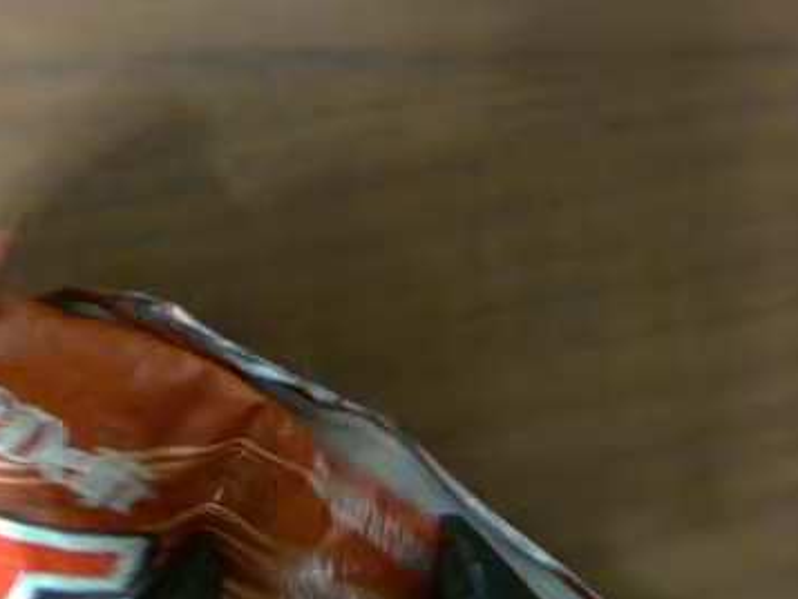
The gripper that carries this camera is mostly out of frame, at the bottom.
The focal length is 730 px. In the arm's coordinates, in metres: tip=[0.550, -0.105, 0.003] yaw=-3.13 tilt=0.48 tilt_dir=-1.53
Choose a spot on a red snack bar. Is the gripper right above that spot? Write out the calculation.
Red snack bar: at (137, 488)
Going straight down, the gripper lands at: (304, 591)
Offset right in the image ≈ -0.020 m
Offset up in the image ≈ 0.015 m
Image right, in the arm's axes = (cos(yaw), sin(yaw)) = (cos(-3.13), sin(-3.13)) = (-1.000, -0.012)
Image up, in the arm's axes = (-sin(yaw), cos(yaw)) = (0.012, -1.000)
Move = offset right · image right + offset up · image up = -0.020 · (-1.000, -0.012) + 0.015 · (0.012, -1.000) = (0.020, -0.015) m
New position = tip + move = (0.550, -0.105) + (0.020, -0.015) = (0.570, -0.120) m
Distance to move = √(0.020² + (-0.015)²) = 0.025 m
Lined up (within 0.02 m)? 0.025 ≥ 0.02, so no
